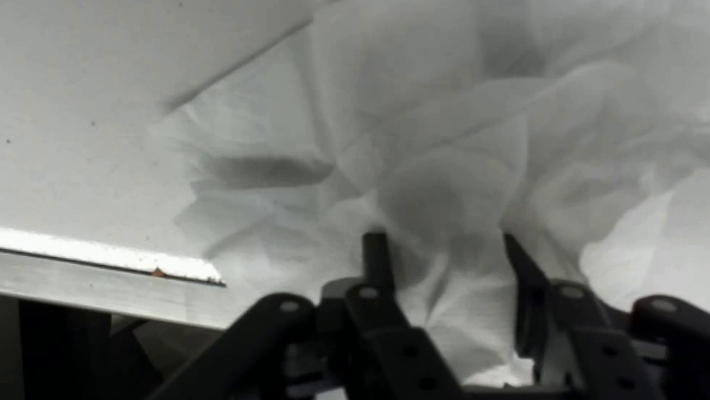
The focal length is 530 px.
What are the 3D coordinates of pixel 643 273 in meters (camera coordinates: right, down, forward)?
(0.092, 0.023, 0.172)

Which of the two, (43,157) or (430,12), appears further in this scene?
(43,157)

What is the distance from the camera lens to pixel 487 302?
16.1cm

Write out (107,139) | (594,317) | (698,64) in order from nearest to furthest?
(594,317) < (698,64) < (107,139)

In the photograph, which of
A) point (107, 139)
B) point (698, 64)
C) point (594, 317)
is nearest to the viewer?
point (594, 317)

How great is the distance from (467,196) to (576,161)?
1.30 inches

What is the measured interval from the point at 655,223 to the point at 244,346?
13.2 cm

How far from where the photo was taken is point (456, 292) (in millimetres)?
162

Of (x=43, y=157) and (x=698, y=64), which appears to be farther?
(x=43, y=157)

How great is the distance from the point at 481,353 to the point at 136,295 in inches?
4.71

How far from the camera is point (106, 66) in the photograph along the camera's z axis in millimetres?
165

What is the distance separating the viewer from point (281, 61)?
0.524 ft

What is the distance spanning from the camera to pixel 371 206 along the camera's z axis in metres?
0.16

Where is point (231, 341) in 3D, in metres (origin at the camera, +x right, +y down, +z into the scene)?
(-0.025, 0.029, 0.105)

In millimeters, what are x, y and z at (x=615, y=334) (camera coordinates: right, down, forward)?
(50, 26, 103)

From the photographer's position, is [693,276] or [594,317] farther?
[693,276]

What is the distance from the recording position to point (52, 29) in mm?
163

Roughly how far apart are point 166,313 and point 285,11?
110mm

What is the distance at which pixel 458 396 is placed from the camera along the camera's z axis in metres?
0.08

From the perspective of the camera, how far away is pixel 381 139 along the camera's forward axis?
162mm

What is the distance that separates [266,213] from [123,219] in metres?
0.05

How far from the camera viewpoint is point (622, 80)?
6.05 inches

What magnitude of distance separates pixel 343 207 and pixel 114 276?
8.7cm
